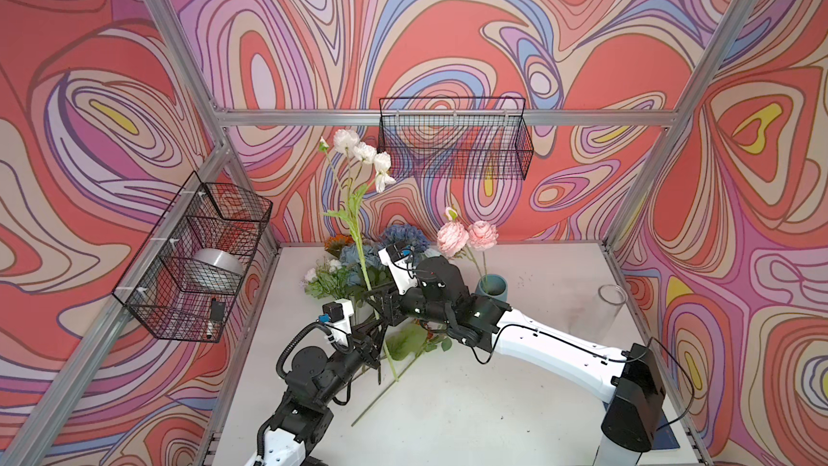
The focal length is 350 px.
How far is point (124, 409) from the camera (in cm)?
64.6
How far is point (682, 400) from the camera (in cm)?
93.0
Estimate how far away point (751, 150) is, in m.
0.733
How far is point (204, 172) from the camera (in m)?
0.870
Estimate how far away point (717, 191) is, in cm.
81.9
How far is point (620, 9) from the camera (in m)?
0.779
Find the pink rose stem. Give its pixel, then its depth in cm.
(455, 239), 74.3 cm
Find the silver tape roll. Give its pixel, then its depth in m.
(216, 269), 0.712 m
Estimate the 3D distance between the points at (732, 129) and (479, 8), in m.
0.623
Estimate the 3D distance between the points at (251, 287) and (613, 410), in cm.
105.9
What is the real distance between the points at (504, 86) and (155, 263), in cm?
88.5
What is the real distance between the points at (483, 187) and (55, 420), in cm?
107.6
